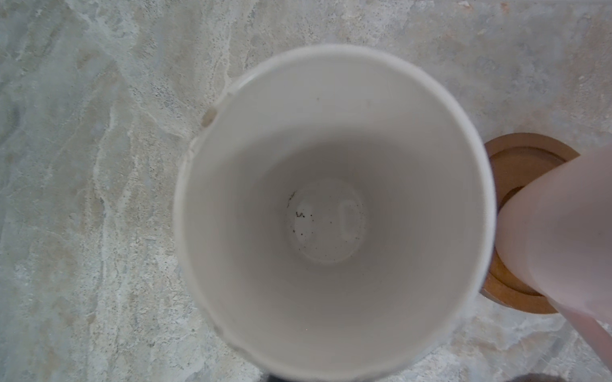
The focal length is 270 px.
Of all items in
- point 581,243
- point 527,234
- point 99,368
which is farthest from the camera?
point 99,368

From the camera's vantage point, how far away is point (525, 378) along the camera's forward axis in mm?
168

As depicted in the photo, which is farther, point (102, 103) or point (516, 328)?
point (102, 103)

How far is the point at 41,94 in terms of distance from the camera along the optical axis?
0.662ft

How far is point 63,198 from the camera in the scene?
7.42 inches

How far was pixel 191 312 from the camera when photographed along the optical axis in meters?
0.175

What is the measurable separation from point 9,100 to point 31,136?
0.106 feet

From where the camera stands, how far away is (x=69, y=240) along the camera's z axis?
7.22 inches

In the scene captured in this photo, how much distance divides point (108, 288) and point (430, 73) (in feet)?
0.871

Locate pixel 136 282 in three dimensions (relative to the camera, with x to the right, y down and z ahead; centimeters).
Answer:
(-11.2, 5.7, 17.9)

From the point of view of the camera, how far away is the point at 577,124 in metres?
0.197

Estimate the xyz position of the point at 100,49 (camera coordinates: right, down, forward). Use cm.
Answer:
(-15.3, -9.9, 20.8)

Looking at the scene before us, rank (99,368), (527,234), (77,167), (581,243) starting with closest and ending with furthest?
1. (581,243)
2. (527,234)
3. (99,368)
4. (77,167)

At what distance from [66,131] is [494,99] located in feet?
1.018

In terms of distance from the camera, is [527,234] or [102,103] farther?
[102,103]

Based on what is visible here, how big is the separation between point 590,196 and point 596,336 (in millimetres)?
77

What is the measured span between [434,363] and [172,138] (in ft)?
0.744

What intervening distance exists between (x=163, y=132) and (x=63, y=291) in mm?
117

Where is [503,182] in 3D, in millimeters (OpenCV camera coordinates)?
(132, -5, 179)

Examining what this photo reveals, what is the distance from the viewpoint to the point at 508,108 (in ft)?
0.653

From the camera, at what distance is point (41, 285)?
17.8 centimetres

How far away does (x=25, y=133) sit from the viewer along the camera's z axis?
0.197 metres
